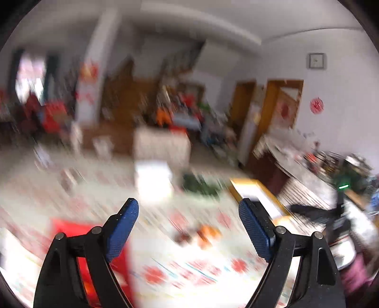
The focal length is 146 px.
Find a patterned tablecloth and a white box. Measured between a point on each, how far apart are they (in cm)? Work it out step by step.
Patterned tablecloth: pixel (190, 267), depth: about 31.5 cm
White box: pixel (153, 177), depth: about 58.3 cm
Offset in the image plane: about 26.4 cm
Depth offset = 58.3 - 31.5 = 26.8 cm
Straight-line distance = sqrt(offset in the image plane^2 + depth offset^2) = sqrt(26.4^2 + 26.8^2) = 37.6 cm
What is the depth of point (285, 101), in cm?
266.9
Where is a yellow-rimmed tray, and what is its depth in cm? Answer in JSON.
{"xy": [258, 197], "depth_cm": 74.0}
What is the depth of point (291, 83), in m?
1.942
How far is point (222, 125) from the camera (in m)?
4.173
